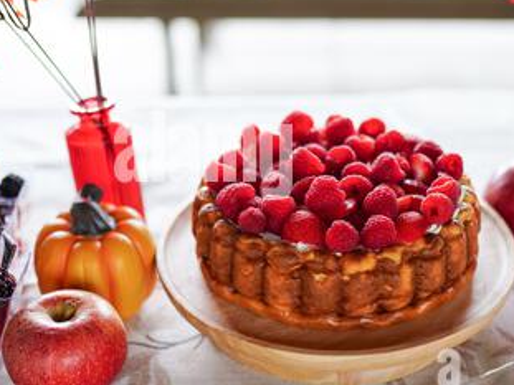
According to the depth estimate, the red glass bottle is 90 centimeters from the camera.
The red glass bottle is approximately 5 centimeters in width.
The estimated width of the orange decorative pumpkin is 9 centimeters.
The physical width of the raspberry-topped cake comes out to 18 centimeters.
